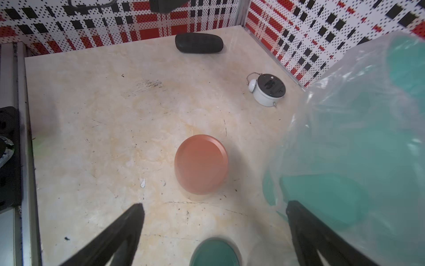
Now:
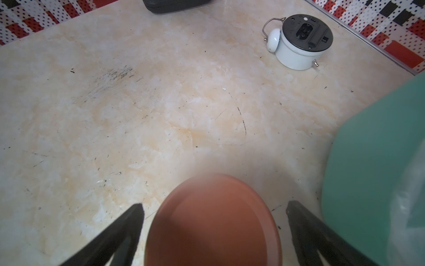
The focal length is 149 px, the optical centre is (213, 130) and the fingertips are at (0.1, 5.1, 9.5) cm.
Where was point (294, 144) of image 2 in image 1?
[254, 147]
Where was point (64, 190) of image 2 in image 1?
[110, 144]
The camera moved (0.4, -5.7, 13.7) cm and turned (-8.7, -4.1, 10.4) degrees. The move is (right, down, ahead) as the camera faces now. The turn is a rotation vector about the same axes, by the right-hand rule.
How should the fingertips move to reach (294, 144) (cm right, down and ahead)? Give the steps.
In image 1: (254, 147)
Lens distortion: small
Without the rotation = (254, 147) rotated by (8.7, 4.1, -10.4) degrees = (266, 116)
Shift in x = 266 - 294 = -28 px
Pixels from centre = 266 - 213 = 53 px
Depth = (focal length * move right - pixels from centre * move ahead) / shift = (149 * 0.4 - 53 * 13.7) / (-28) = (59.6 - 726.1) / (-28) = -666.5 / (-28) = 23.8 cm
Right of the camera = (x - centre x) * depth / focal length = (294 - 213) * 23.8 / 149 = 12.9 cm
Down from the camera = (y - centre y) * depth / focal length = (144 - 130) * 23.8 / 149 = 2.2 cm
From the fingertips = (right, down, depth) - fingertips = (12.9, 2.2, 23.8) - (0.1, 5.1, 9.5) = (12.8, -2.9, 14.3) cm
Between the fingers? no
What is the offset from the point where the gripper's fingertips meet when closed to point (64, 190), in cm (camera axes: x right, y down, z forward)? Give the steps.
In image 1: (110, 144)
Lens distortion: small
Without the rotation = (110, 144) rotated by (8.7, 4.1, -10.4) degrees = (128, 138)
Shift in x = 128 - 64 = 64 px
Pixels from centre = 128 - 213 = -85 px
Depth = (focal length * move right - pixels from centre * move ahead) / shift = (149 * 0.4 - (-85) * 13.7) / 64 = (59.6 - (-1164.5)) / 64 = 1224.1 / 64 = 19.1 cm
Right of the camera ~ -19.3 cm
Down from the camera ~ 7.1 cm
From the fingertips = (right, down, depth) - fingertips = (-19.3, 7.1, 19.1) - (0.1, 5.1, 9.5) = (-19.4, 2.0, 9.6) cm
Between the fingers? no
